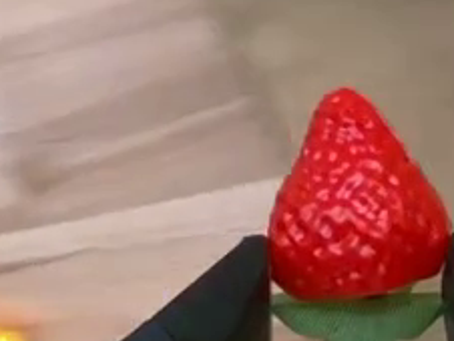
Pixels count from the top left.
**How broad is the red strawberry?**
2.6cm.

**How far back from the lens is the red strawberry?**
9.9cm.

